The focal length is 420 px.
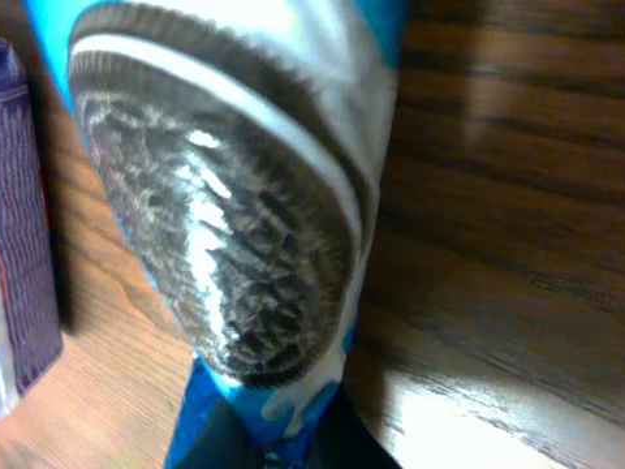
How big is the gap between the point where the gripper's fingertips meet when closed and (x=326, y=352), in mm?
40

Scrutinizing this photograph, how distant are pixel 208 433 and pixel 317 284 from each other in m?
0.027

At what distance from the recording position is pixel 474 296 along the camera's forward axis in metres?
0.075

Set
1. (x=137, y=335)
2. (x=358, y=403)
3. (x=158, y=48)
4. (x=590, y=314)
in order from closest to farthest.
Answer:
1. (x=158, y=48)
2. (x=590, y=314)
3. (x=358, y=403)
4. (x=137, y=335)

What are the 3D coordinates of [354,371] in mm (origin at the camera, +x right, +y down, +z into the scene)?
(9, 31, 96)

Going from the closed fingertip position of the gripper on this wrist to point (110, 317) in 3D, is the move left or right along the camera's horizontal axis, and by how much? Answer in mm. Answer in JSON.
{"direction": "left", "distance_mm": 62}

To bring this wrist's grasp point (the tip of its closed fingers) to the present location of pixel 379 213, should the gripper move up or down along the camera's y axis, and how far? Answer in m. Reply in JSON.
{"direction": "up", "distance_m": 0.038}

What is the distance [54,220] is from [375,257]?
113 millimetres

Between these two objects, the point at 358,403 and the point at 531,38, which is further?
the point at 358,403

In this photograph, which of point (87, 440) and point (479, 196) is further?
point (87, 440)

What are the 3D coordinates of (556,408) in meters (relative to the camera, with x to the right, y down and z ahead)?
(0.042, 0.030, 0.077)

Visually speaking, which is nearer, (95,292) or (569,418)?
(569,418)

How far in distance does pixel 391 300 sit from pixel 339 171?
4.1 cm

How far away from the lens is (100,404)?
0.585 ft

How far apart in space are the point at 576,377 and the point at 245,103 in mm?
68

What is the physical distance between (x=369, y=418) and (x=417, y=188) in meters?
0.058

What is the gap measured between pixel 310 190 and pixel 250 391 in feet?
0.098

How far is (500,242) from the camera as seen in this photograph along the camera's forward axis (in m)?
0.070

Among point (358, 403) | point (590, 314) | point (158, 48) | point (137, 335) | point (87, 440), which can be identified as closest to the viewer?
point (158, 48)

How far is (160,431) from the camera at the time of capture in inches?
6.25

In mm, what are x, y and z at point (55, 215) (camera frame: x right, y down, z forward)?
(-86, -6, 134)

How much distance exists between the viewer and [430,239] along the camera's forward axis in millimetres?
75

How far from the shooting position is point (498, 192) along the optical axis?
0.067 m

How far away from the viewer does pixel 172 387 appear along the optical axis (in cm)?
14.1

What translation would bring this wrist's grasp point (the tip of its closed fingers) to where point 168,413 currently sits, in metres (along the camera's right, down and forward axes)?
(-0.043, 0.031, 0.055)

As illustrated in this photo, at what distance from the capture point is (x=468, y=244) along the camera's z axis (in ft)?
0.236

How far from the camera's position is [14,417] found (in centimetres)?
26.4
